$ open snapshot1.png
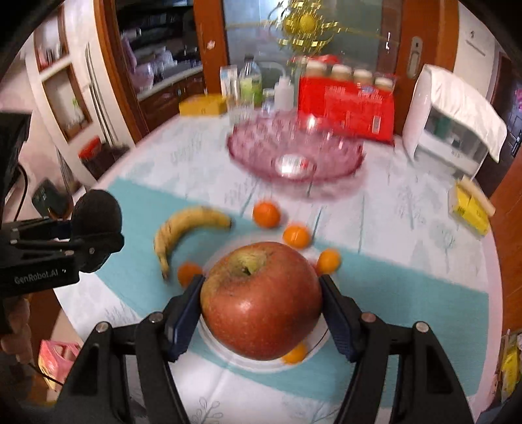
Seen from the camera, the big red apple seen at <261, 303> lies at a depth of 7.8 centimeters.
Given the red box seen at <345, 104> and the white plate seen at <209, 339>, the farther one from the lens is the red box.
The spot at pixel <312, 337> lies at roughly 22.2 centimeters from the camera.
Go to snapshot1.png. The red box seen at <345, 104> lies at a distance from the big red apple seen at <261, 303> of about 52.5 centimeters.
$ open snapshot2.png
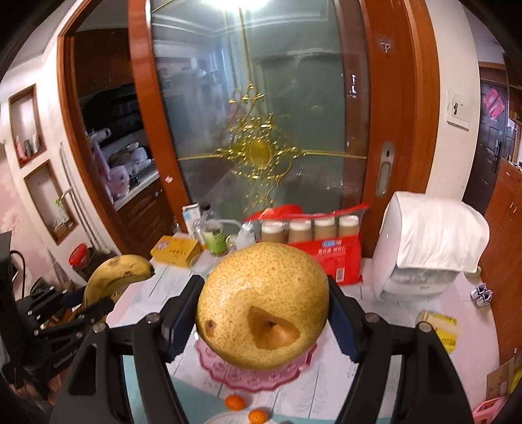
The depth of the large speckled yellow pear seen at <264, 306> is 8.0 centimeters.
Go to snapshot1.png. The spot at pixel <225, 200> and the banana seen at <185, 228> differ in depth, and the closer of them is the banana seen at <185, 228>.
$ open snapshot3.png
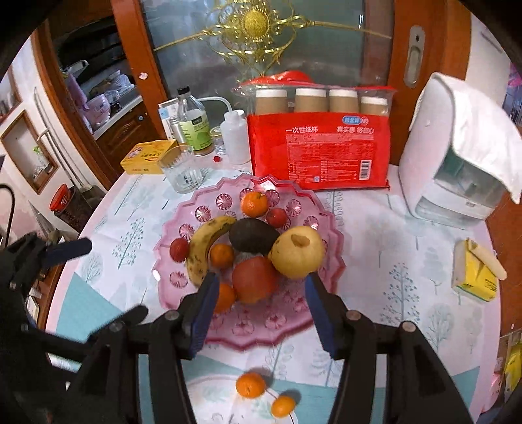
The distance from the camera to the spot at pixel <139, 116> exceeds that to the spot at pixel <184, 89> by 79.8 centimeters.
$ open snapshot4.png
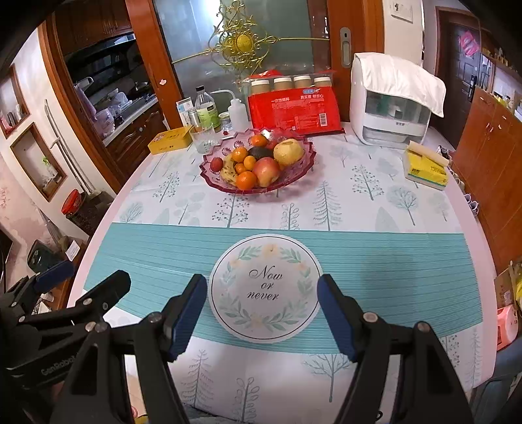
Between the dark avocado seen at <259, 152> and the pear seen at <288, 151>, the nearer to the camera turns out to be the pear.
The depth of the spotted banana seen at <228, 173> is 44.9 centimeters.
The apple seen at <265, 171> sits 42.5 centimeters from the camera.
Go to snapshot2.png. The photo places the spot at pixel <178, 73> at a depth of 43.3 centimeters.
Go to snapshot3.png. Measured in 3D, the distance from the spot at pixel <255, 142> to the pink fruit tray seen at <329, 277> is 24.9 centimeters.
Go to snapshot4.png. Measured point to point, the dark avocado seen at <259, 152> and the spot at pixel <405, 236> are 39.7 centimeters apart.
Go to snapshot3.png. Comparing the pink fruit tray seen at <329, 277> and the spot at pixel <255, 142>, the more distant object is the spot at pixel <255, 142>.
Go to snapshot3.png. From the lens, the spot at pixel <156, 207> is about 42.1 centimeters away.
